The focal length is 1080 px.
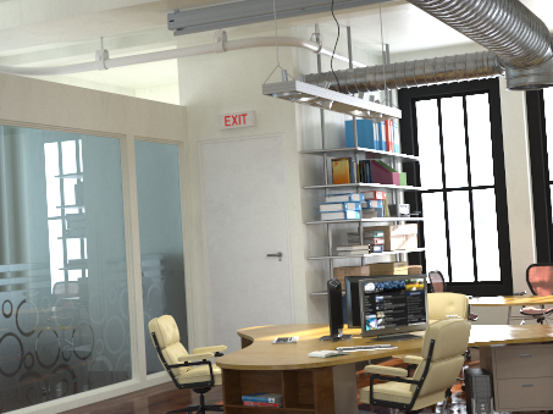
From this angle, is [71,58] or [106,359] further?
[71,58]

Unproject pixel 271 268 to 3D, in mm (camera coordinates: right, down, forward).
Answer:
(-81, 776, 13845)

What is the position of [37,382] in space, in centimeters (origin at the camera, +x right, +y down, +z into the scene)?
(-247, 181, 1097)

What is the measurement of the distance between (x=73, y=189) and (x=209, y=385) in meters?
3.14

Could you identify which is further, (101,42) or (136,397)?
(101,42)

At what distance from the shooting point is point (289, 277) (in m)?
13.7

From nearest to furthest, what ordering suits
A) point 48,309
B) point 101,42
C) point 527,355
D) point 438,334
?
1. point 438,334
2. point 527,355
3. point 48,309
4. point 101,42

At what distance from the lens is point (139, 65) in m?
16.3

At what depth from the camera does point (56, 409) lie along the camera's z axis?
438 inches

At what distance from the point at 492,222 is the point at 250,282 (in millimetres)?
9781

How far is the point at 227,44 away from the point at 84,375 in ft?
14.3

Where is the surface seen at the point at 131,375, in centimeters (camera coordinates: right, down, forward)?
(-173, 199, 1271)

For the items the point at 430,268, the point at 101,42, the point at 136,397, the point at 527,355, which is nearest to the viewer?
the point at 527,355

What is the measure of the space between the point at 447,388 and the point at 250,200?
225 inches

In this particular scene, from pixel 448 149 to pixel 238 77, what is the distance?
31.0ft

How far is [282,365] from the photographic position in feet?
27.0

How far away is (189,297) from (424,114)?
9915mm

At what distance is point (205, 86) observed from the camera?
46.6 ft

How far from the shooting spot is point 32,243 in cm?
1104

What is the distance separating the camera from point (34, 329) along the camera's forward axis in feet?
36.0

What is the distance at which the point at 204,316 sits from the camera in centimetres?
1418

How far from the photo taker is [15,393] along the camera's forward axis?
1062cm
